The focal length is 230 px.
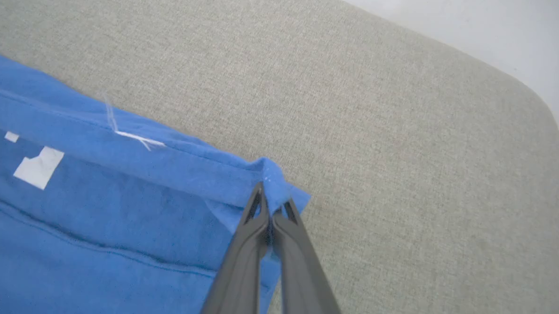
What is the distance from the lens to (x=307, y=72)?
228 mm

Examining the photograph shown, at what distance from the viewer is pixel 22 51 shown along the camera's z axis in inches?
7.48

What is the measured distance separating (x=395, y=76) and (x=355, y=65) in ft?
0.15

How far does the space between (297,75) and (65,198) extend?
21.2 centimetres

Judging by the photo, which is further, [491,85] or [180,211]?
[491,85]

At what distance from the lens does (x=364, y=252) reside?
17.5 centimetres

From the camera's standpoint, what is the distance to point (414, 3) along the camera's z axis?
0.35 m

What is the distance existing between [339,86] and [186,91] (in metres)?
0.14

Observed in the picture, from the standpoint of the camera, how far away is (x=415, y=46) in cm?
28.2

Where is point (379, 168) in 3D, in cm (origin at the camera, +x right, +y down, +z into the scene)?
(8.6, 1.0, 20.2)

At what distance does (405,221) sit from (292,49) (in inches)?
7.52

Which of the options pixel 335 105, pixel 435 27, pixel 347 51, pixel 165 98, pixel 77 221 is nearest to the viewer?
pixel 77 221

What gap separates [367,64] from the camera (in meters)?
0.25

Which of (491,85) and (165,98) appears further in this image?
(491,85)

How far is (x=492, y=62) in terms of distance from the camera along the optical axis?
383 millimetres

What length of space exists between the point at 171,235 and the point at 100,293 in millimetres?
54

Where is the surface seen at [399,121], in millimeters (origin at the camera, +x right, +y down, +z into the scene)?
(114, -34, 224)

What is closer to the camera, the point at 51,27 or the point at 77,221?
the point at 77,221

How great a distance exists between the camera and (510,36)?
13.45 inches

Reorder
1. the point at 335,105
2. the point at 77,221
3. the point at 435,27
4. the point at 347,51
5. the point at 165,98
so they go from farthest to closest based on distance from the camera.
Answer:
the point at 435,27 > the point at 347,51 > the point at 335,105 > the point at 165,98 > the point at 77,221

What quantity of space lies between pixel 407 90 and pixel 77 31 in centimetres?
32.9

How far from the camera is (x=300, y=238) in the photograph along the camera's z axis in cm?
7.2

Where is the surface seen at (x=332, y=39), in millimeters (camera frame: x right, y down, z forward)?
(58, -129, 256)
